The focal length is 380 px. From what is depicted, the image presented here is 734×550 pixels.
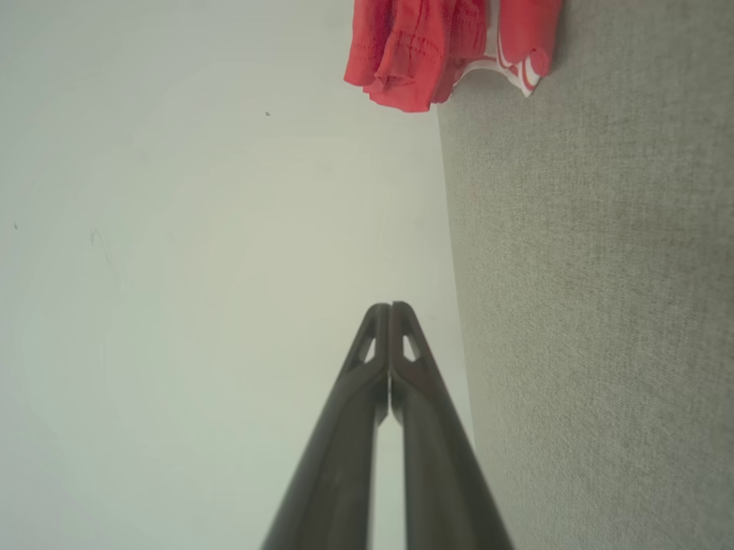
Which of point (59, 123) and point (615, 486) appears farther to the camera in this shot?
point (59, 123)

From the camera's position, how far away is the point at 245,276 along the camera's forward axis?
0.601 meters

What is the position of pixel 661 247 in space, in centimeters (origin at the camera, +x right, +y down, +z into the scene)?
(11.3, -1.0, 13.2)

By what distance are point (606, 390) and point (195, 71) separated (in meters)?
0.559

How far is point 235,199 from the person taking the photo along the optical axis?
21.91 inches

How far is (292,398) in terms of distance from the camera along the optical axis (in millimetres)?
696

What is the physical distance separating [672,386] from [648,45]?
13.0cm

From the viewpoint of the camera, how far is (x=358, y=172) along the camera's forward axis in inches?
21.77

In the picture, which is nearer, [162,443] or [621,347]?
[621,347]

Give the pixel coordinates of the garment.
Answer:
(443, 46)

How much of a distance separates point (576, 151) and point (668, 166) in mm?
52

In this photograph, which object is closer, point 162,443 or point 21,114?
point 21,114

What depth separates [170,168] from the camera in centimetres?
53.4

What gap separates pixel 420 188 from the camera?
568mm

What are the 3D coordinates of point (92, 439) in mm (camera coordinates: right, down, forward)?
(-480, 288, 687)

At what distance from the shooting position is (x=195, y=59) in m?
0.486

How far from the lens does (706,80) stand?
10.6 centimetres

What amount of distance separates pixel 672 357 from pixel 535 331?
4.31 inches
